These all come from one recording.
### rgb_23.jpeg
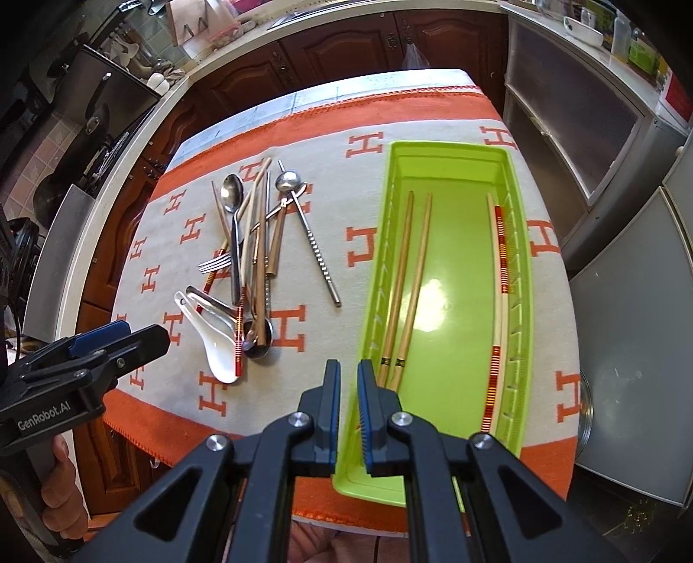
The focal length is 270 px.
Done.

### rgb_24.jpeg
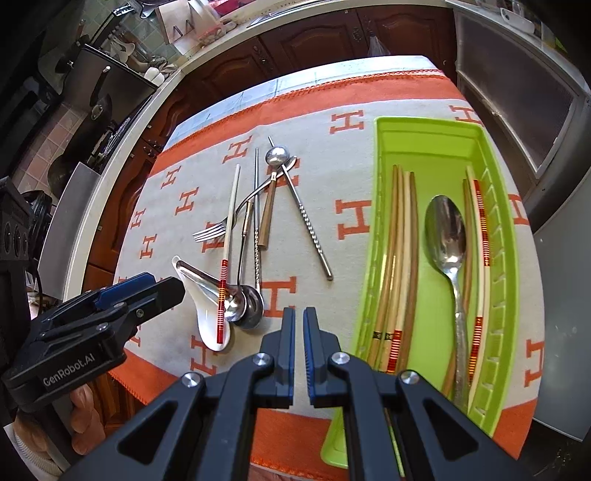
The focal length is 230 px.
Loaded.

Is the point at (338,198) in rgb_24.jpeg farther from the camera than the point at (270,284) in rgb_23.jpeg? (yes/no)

No

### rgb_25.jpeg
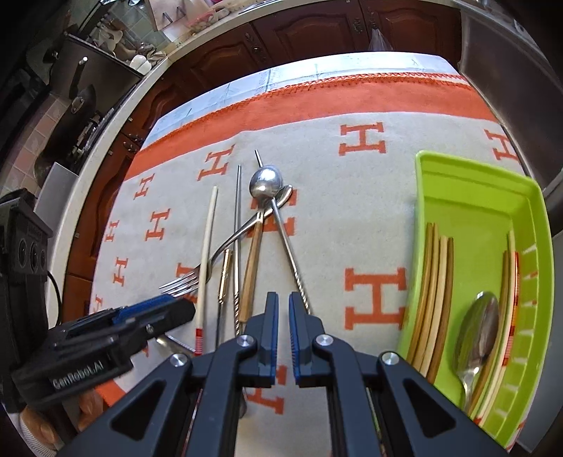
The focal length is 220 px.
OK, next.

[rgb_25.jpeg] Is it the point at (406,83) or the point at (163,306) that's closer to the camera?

point at (163,306)

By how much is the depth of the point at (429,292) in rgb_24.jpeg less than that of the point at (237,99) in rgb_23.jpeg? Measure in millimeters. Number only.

540

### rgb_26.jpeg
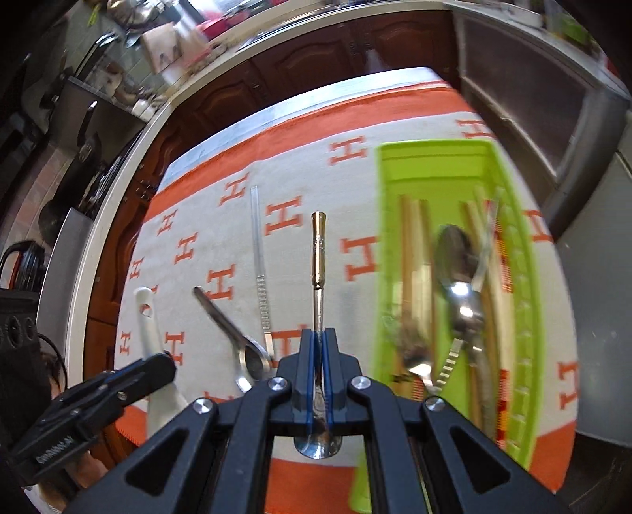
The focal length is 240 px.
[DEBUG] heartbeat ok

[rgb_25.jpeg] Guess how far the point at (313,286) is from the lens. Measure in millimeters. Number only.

155

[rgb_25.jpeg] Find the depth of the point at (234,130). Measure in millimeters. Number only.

255

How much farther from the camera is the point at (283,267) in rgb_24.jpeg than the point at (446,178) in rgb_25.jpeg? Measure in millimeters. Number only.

103

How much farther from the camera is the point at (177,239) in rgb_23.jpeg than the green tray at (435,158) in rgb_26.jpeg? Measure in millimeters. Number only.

145

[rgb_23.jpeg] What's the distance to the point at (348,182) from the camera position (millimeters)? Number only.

274

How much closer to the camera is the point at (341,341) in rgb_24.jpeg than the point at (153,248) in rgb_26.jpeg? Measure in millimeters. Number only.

200

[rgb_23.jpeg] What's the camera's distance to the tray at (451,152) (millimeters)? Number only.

211

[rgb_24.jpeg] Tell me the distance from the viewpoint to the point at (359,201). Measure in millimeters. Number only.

211

